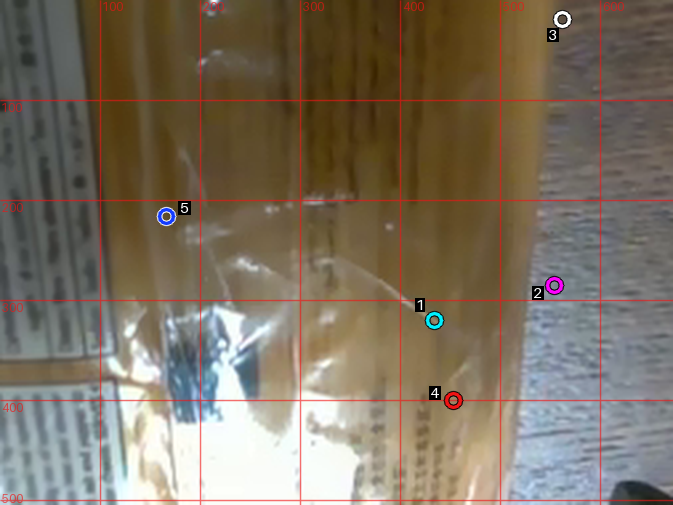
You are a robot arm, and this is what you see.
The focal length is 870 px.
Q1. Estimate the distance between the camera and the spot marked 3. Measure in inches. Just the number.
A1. 4.4

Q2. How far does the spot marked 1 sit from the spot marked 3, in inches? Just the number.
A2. 1.6

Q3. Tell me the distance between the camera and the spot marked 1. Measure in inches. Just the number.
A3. 3.9

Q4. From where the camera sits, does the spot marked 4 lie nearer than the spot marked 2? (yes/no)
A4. yes

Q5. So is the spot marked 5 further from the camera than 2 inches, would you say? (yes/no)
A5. yes

